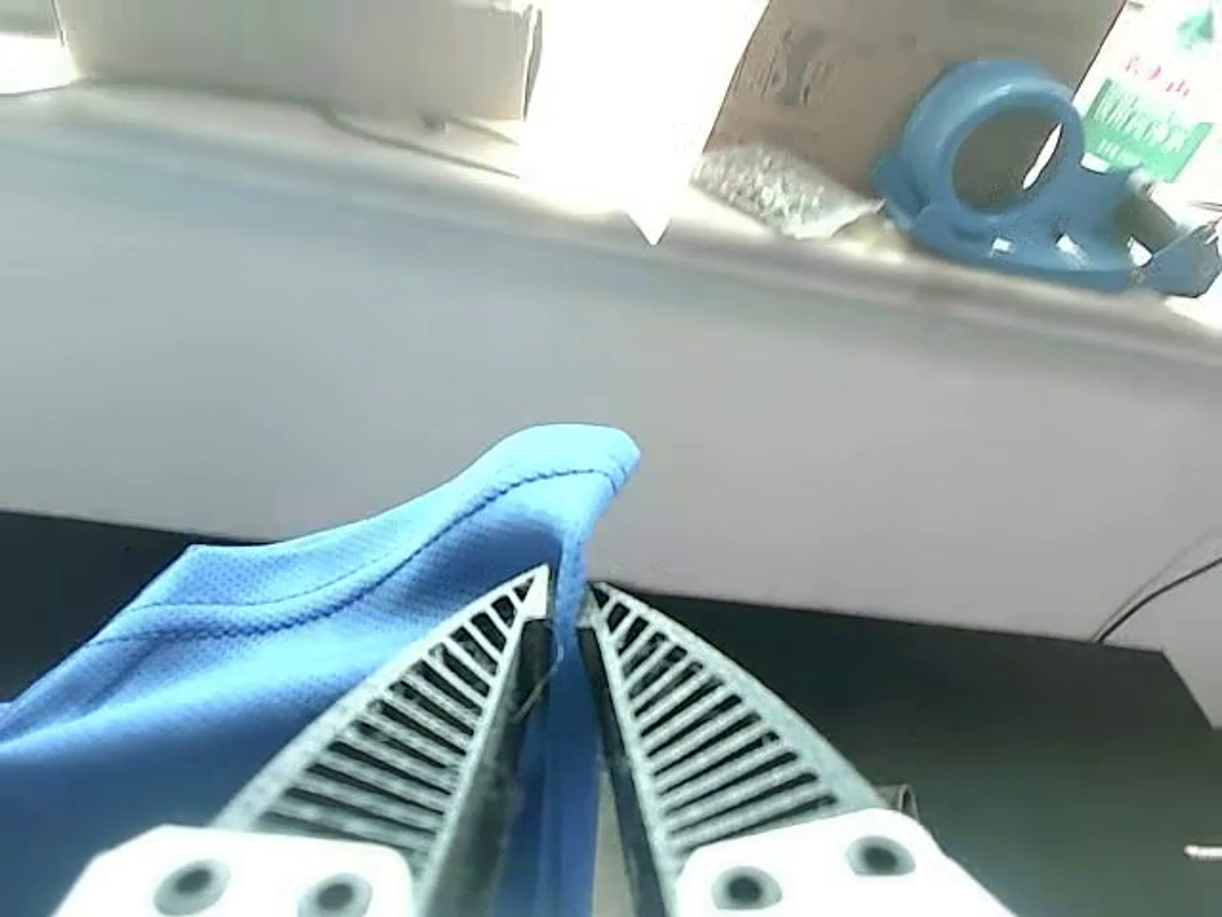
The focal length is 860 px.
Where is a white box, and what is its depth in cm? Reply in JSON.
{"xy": [289, 46], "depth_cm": 37.3}
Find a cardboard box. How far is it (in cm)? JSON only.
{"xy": [898, 65], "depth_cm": 47.0}
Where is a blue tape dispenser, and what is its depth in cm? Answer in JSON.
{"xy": [1041, 172], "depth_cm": 49.0}
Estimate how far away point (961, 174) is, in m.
0.493
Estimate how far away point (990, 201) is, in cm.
48.8
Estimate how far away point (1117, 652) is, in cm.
62.9
